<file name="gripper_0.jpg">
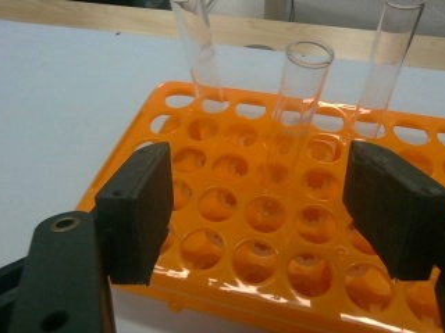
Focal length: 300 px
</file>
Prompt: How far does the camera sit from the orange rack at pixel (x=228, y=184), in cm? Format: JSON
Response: {"estimate_cm": 14.7}

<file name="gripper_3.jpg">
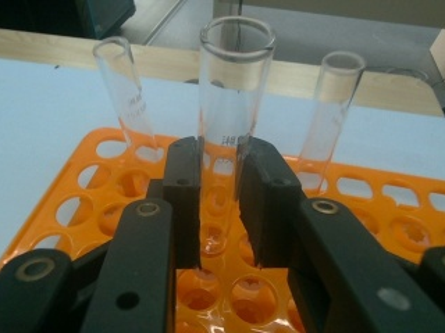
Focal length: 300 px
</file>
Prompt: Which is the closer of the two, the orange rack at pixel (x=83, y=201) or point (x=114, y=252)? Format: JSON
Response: {"estimate": "point (x=114, y=252)"}

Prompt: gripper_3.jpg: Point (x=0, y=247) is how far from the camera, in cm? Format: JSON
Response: {"estimate_cm": 17.5}

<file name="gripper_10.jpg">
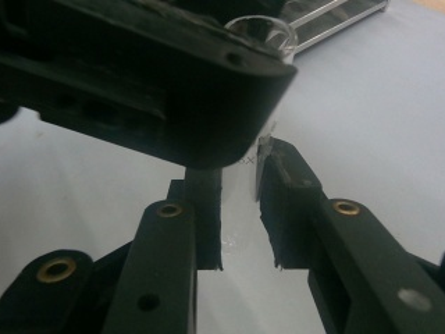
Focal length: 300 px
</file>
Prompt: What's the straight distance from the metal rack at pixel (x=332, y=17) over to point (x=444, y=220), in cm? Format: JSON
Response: {"estimate_cm": 19.7}

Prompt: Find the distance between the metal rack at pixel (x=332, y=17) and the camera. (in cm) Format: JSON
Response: {"estimate_cm": 27.7}

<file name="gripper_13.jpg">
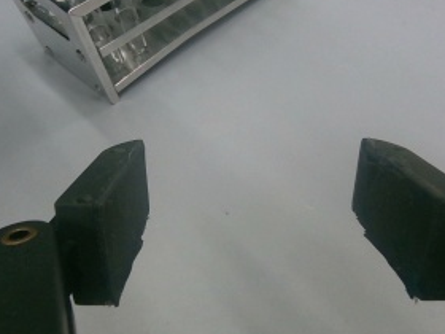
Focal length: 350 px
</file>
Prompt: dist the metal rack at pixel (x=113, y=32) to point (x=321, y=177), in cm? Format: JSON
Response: {"estimate_cm": 15.8}

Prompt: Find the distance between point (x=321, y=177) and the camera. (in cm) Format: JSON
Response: {"estimate_cm": 19.9}

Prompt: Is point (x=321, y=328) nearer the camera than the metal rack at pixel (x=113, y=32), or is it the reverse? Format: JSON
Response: {"estimate": "point (x=321, y=328)"}

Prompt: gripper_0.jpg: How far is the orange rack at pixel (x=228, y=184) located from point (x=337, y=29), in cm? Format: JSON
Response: {"estimate_cm": 30.2}

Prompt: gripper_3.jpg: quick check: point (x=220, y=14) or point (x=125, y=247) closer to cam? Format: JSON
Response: {"estimate": "point (x=125, y=247)"}

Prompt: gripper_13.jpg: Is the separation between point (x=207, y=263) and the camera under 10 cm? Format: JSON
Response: {"estimate": false}

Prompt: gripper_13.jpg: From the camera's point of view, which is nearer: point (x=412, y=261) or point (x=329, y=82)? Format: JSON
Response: {"estimate": "point (x=412, y=261)"}

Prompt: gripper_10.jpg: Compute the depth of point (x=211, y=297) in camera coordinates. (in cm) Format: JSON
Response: {"estimate_cm": 15.8}

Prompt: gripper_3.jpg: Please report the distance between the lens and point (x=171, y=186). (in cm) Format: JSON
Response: {"estimate_cm": 7.9}

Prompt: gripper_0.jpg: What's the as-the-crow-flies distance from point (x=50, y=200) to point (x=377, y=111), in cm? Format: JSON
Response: {"estimate_cm": 21.2}

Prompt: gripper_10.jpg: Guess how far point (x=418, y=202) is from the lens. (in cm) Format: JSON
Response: {"estimate_cm": 18.7}

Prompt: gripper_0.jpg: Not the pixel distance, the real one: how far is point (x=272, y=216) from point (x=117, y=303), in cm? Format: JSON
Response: {"estimate_cm": 9.7}

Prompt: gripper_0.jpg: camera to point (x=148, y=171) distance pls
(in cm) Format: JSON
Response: {"estimate_cm": 8.3}

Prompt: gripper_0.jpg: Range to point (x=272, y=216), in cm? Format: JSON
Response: {"estimate_cm": 13.5}

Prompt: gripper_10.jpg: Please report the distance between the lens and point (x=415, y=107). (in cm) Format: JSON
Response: {"estimate_cm": 23.5}

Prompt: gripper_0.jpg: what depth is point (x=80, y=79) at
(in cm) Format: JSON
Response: {"estimate_cm": 29.0}

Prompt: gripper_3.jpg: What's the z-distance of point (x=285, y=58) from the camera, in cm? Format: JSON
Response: {"estimate_cm": 168.3}

